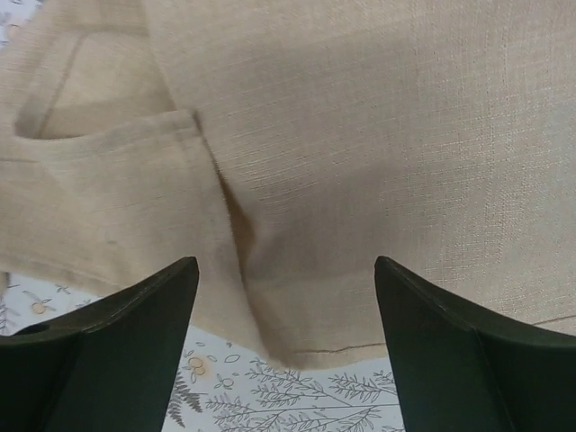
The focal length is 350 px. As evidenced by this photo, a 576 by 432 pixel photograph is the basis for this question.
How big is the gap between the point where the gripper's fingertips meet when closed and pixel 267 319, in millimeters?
62

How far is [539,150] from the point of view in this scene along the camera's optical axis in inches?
6.68

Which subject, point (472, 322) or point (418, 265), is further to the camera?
point (418, 265)

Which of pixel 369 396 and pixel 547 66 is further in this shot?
pixel 369 396

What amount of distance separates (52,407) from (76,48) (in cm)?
17.5

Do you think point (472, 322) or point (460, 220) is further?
point (460, 220)

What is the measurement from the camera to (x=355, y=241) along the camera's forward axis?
185mm

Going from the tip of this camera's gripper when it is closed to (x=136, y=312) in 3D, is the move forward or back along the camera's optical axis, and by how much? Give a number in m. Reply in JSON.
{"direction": "back", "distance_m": 0.059}

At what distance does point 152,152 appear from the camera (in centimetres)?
15.4

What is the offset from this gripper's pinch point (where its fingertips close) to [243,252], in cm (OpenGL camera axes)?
(-2.2, 0.2, -3.3)

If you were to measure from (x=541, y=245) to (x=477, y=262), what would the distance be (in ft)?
0.107

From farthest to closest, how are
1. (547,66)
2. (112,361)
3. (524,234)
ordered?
(524,234) → (547,66) → (112,361)

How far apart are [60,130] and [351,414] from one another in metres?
0.236

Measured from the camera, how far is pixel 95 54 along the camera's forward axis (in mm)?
173

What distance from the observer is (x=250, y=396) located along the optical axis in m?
0.227

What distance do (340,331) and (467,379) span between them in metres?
0.140

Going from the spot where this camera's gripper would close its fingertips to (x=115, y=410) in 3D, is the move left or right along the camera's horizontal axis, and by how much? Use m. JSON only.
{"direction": "left", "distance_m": 0.038}

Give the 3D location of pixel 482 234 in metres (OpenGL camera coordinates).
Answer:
(0.102, -0.008, -0.184)

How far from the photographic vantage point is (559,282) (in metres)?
0.187

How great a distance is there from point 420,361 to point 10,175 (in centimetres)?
23.0

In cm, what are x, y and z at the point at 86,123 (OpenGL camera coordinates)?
(-10.2, 4.9, -17.7)

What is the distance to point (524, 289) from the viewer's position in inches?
7.48

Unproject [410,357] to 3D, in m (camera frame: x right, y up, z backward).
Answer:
(0.037, -0.041, -0.105)

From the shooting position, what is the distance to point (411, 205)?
0.182 meters

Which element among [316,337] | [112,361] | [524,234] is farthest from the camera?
[316,337]

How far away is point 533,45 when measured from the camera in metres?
0.157

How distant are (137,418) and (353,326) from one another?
0.453ft
